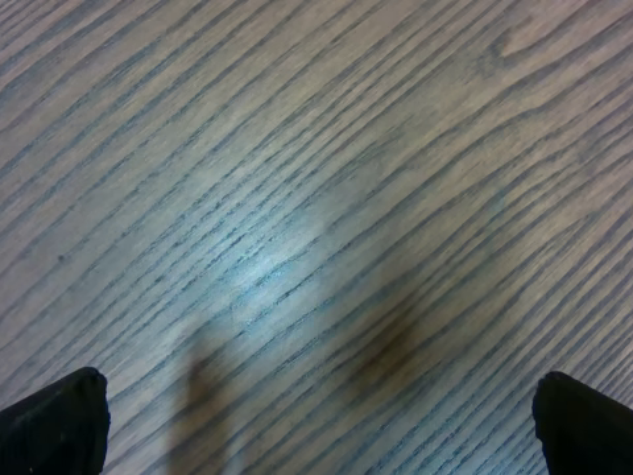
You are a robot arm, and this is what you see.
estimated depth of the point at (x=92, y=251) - 15.4 centimetres
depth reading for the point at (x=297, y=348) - 14.7 centimetres
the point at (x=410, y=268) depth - 14.9 centimetres
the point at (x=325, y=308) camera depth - 14.8 centimetres
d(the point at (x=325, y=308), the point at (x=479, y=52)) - 11.1 centimetres
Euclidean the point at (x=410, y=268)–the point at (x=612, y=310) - 7.2 centimetres
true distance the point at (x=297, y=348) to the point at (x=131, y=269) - 6.5 centimetres
